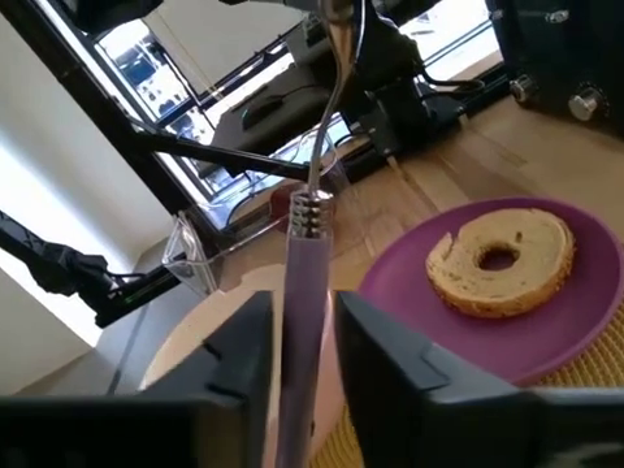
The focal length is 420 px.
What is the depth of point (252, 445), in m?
0.065
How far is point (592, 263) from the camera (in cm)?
28.8
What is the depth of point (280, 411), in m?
0.101
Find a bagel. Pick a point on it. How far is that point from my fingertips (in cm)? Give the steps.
Where the fingertips would meet: pixel (308, 307), depth ≈ 10.9 cm
Bagel: pixel (489, 293), depth ≈ 30.8 cm
Forward = object depth - fingertip depth = 30.8 - 10.9 = 19.9 cm
Right of the fingertips ≈ 15.2 cm
Down from the fingertips ≈ 2.4 cm
Straight-line distance = √(forward² + right² + down²) = √(19.9² + 15.2² + 2.4²) = 25.2 cm
